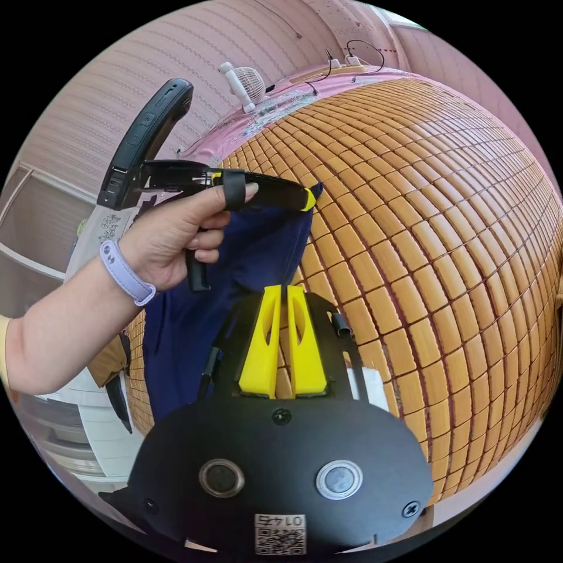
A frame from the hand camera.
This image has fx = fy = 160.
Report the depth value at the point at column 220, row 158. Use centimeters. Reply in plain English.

From the viewpoint of this photo, the point at column 220, row 158 is 45.8cm away.

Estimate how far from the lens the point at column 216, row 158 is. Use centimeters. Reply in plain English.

From where the picture was taken, the point at column 216, row 158 is about 47.9cm away.

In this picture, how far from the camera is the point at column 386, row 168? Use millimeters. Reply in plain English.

Relative to the camera, the point at column 386, row 168 sits at a depth of 160mm.

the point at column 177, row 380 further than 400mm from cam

no

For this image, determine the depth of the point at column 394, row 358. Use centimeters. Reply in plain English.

The point at column 394, row 358 sits 12.0cm from the camera.

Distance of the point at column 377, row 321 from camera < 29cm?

yes

